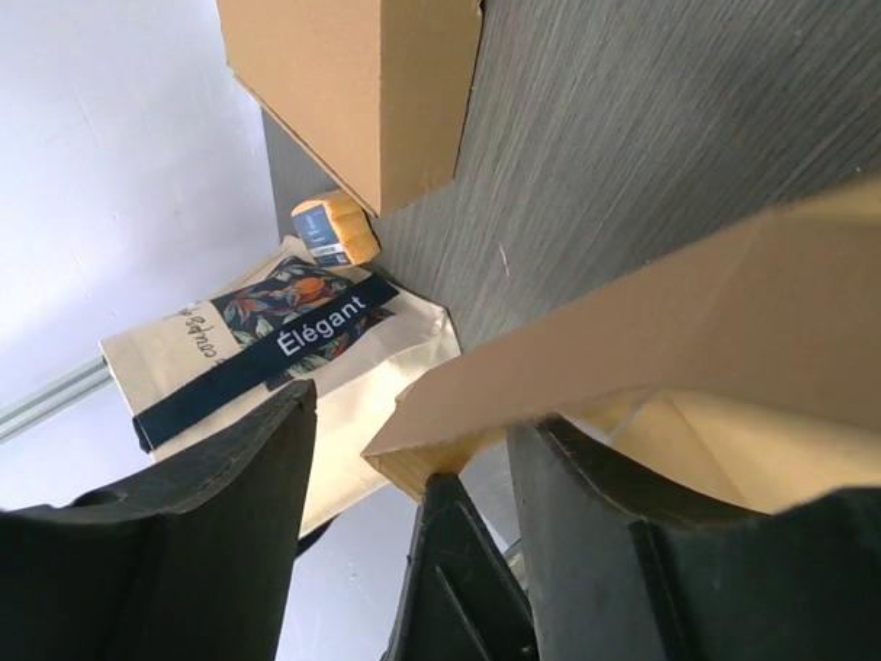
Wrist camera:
**gap between jaw tips and the box at column 362, row 69, in cm?**
19.6 cm

